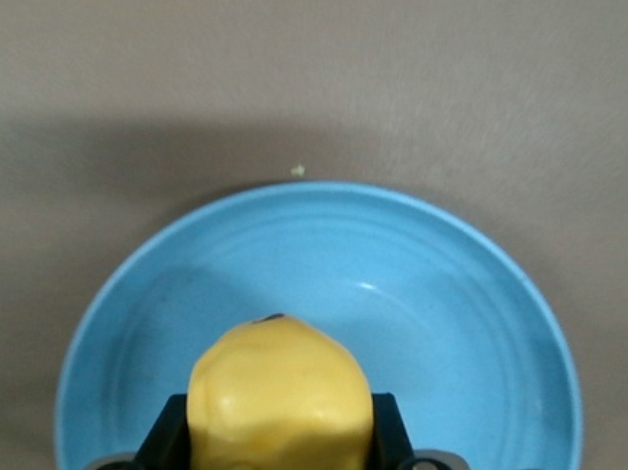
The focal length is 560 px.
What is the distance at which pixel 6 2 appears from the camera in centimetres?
20.9

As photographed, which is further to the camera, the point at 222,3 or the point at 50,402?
the point at 50,402

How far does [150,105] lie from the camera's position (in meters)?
0.215

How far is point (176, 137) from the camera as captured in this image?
8.52 inches

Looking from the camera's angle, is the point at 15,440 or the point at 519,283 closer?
the point at 519,283

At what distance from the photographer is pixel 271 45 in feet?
0.692

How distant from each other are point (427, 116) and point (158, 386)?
0.149 meters

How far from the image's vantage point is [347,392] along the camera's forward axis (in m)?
0.134

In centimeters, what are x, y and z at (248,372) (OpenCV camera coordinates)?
(-1.5, 3.2, 13.2)

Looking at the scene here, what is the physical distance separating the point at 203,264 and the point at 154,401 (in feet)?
0.198

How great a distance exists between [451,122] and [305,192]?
0.065 m

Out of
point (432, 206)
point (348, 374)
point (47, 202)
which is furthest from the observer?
point (47, 202)

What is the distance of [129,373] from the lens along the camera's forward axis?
22.1cm

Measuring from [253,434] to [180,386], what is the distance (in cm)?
10.7

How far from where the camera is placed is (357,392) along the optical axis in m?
0.136

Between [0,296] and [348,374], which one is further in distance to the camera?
[0,296]

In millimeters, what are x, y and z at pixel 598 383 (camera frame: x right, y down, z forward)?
(118, 61, 231)

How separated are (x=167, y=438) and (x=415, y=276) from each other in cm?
11.4

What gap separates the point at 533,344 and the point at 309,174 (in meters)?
0.106

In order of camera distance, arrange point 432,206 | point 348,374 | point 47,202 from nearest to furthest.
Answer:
point 348,374
point 432,206
point 47,202

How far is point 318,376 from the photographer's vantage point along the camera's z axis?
0.133 m

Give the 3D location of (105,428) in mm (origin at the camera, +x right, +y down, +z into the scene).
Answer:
(-82, 76, 221)

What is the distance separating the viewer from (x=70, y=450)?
8.52 inches
